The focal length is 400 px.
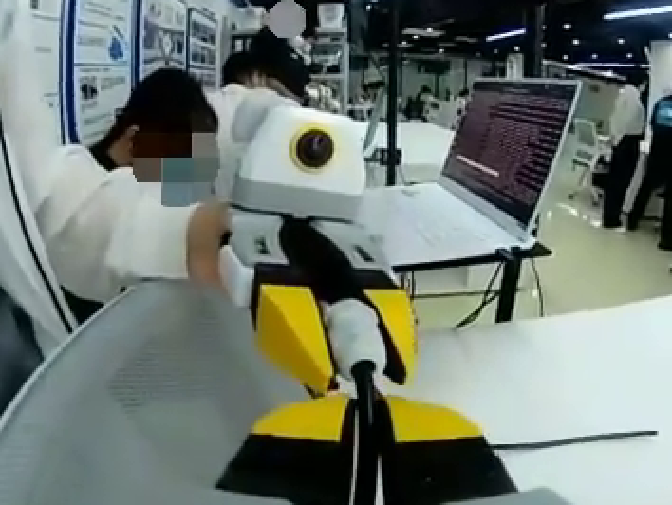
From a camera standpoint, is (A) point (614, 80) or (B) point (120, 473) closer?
(B) point (120, 473)

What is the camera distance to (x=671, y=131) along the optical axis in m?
2.386

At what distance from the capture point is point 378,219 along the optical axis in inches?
25.28

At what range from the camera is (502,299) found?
0.735 meters

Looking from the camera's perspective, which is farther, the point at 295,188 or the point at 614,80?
the point at 614,80

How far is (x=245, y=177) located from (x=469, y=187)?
55.9cm

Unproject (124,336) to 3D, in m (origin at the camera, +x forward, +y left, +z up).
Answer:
(0.249, 0.149, -0.061)

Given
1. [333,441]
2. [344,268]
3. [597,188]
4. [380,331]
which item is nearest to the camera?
[333,441]

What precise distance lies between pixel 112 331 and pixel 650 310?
2.704 feet

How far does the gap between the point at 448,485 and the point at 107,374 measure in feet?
0.766

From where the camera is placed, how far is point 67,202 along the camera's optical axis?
28.1 centimetres

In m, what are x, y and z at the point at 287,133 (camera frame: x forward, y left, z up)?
(0.230, 0.030, 0.070)

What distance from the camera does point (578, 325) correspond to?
57.8 centimetres

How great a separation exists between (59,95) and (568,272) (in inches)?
121.68

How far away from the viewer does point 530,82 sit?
0.553m

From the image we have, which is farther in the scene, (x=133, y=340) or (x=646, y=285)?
(x=646, y=285)

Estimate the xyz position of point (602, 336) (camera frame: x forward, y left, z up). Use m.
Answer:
(0.537, -0.428, -0.148)

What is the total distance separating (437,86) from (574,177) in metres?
1.985

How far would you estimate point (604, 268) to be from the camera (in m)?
2.364

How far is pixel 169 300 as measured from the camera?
11.80 inches

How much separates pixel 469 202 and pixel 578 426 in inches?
17.01

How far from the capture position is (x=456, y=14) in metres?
0.628

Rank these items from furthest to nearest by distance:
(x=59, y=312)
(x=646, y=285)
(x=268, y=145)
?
(x=646, y=285)
(x=59, y=312)
(x=268, y=145)
